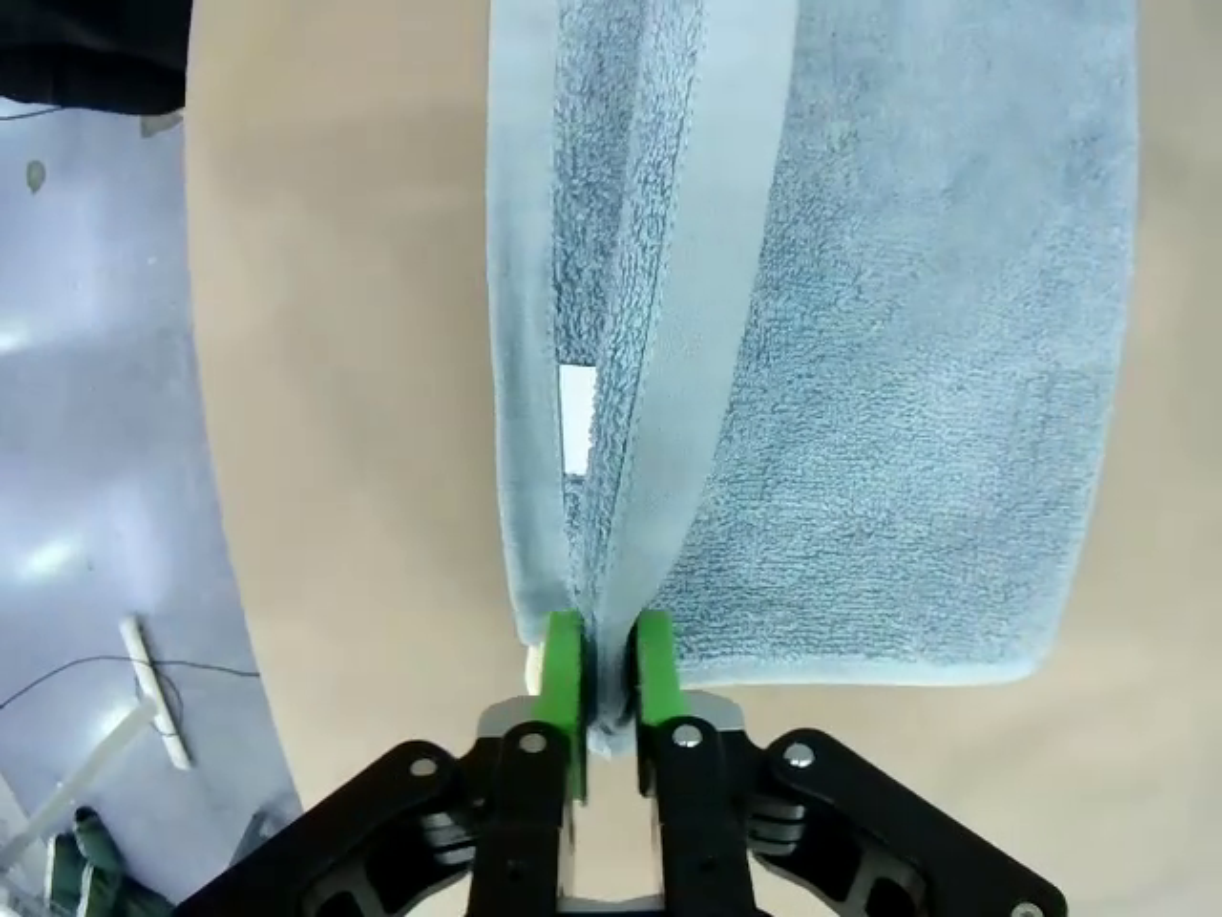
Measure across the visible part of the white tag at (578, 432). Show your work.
True size: about 3.1 cm
Edge pixels: (578, 365), (578, 474)
Apparent size = 474 - 365 = 109 px
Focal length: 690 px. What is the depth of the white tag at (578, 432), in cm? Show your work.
Depth = focal length * true size / apparent size = 690 * 3.1 / 109 = 19.6 cm
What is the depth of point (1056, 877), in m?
0.229
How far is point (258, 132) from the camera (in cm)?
17.3
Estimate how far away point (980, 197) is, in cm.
15.1
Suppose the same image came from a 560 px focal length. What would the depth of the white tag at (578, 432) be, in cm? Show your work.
Depth = focal length * true size / apparent size = 560 * 3.1 / 109 = 15.9 cm
